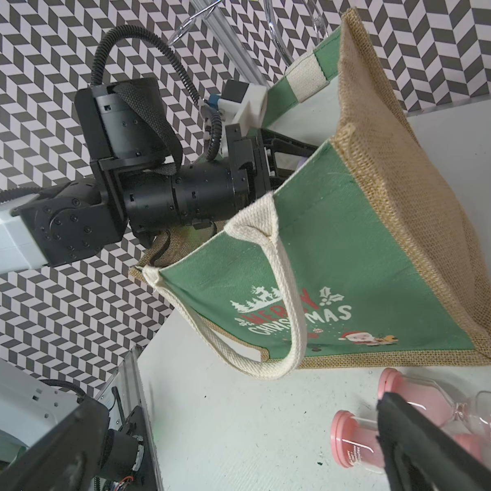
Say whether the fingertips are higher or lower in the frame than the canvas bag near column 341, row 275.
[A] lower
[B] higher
A
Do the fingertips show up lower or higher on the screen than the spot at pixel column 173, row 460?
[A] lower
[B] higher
B
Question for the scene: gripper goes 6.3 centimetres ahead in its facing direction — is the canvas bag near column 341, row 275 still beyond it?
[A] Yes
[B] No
A
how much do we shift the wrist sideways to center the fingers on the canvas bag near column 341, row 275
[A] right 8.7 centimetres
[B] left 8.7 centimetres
A
